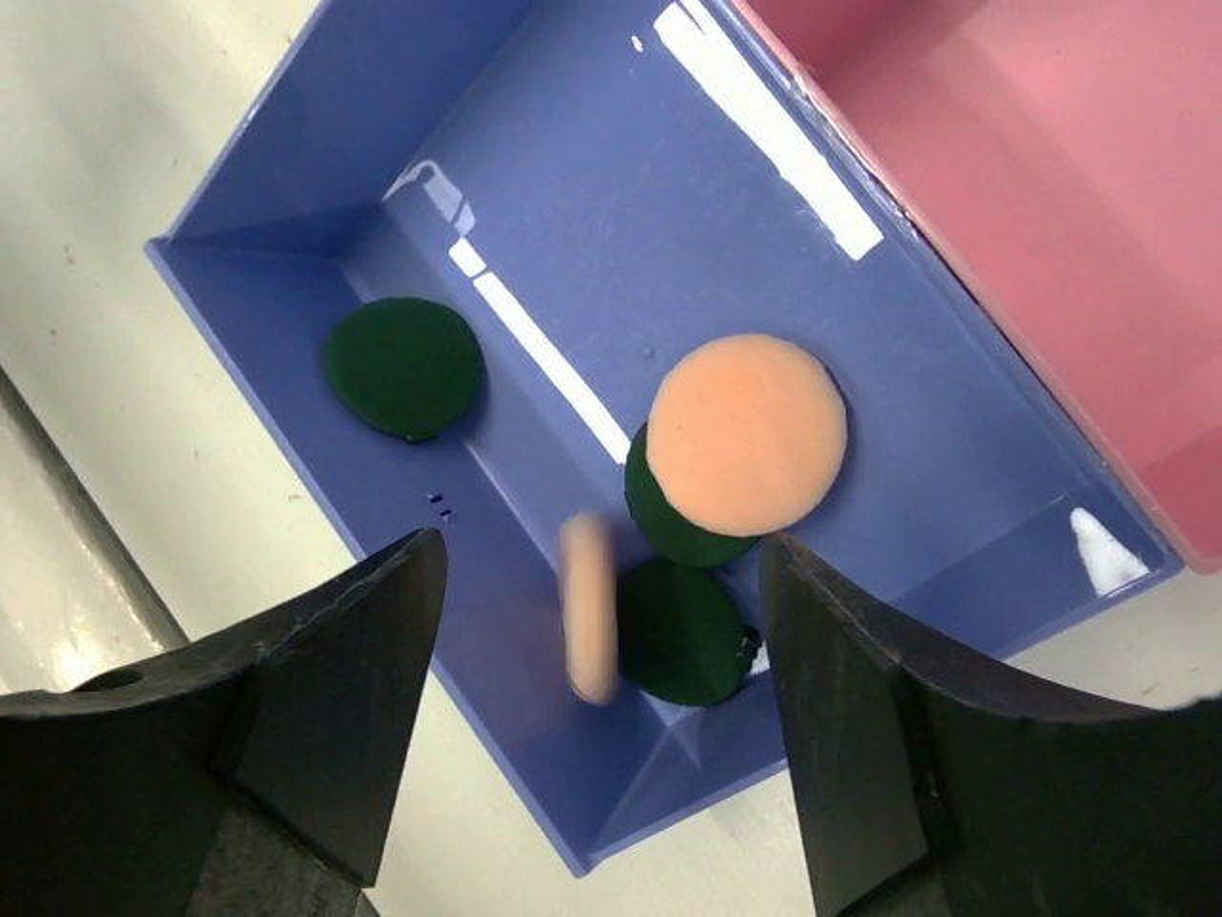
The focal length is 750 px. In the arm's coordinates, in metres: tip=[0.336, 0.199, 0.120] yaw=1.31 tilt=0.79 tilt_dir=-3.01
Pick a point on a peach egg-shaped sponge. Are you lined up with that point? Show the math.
Peach egg-shaped sponge: at (749, 428)
Spot straight below the gripper: (703, 480)
Offset right in the picture ≈ 0.012 m
Offset up in the picture ≈ 0.016 m
Picture right, in the arm's axes = (cos(yaw), sin(yaw)) = (cos(1.31), sin(1.31)) = (0.258, 0.966)
Picture up, in the arm's axes = (-sin(yaw), cos(yaw)) = (-0.966, 0.258)
Move = offset right * picture right + offset up * picture up = 0.012 * (0.258, 0.966) + 0.016 * (-0.966, 0.258) = (-0.012, 0.016) m
Goal = tip + move = (0.336, 0.199) + (-0.012, 0.016) = (0.324, 0.215) m
Length of the move = sqrt((-0.012)^2 + 0.016^2) = 0.02000 m
Lined up (within 0.02 m)? 0.02000 >= 0.02, so no
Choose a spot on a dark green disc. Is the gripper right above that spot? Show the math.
Dark green disc: at (401, 362)
Spot straight below the gripper: (703, 480)
Offset right in the picture ≈ -0.106 m
Offset up in the picture ≈ 0.033 m
Picture right, in the arm's axes = (cos(yaw), sin(yaw)) = (cos(1.31), sin(1.31)) = (0.258, 0.966)
Picture up, in the arm's axes = (-sin(yaw), cos(yaw)) = (-0.966, 0.258)
Move = offset right * picture right + offset up * picture up = -0.106 * (0.258, 0.966) + 0.033 * (-0.966, 0.258) = (-0.059, -0.094) m
Goal = tip + move = (0.336, 0.199) + (-0.059, -0.094) = (0.277, 0.105) m
Length of the move = sqrt((-0.059)^2 + (-0.094)^2) = 0.111 m
Lined up (within 0.02 m)? 0.111 >= 0.02, so no
